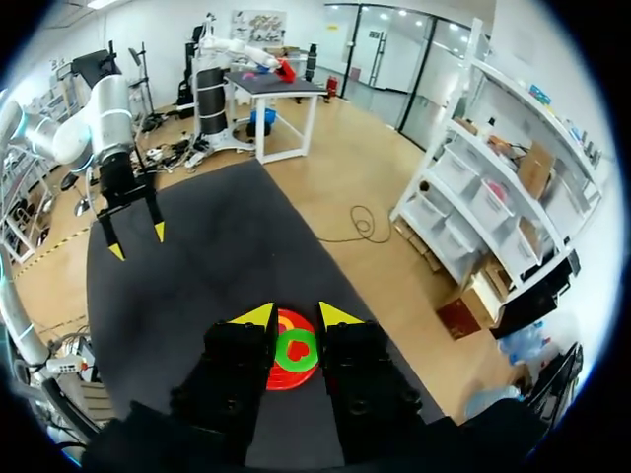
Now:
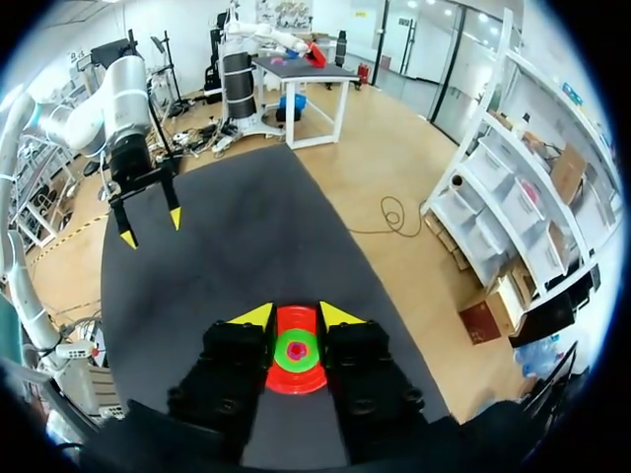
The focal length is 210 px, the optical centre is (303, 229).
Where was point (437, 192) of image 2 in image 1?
[405, 199]
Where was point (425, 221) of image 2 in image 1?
[395, 227]
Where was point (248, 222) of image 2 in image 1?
[226, 234]
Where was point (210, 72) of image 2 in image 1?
[183, 86]
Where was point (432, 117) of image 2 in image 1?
[400, 126]
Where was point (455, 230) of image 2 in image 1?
[426, 233]
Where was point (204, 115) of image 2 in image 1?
[177, 130]
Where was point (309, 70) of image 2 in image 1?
[279, 85]
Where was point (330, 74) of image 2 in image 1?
[300, 89]
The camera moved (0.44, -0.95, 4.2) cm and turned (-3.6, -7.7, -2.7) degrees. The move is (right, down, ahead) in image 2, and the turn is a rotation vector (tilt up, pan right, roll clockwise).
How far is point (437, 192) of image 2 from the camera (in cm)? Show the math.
Match in image 1: (405, 199)
Lens distortion: too large to triangulate
Estimated depth ≈ 132.6 cm
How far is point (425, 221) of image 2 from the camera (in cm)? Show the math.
Match in image 1: (395, 227)
Lens distortion: too large to triangulate
Estimated depth ≈ 144.5 cm
